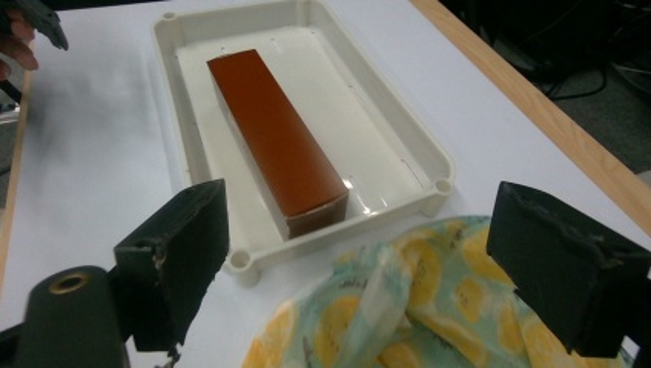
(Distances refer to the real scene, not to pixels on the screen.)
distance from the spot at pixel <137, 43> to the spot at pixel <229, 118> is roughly 0.209 m
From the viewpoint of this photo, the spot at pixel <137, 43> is 0.403 m away.
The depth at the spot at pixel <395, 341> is 0.224 m.
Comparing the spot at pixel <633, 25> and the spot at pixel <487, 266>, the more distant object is the spot at pixel <633, 25>.
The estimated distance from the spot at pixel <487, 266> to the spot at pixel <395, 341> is 0.079 m.
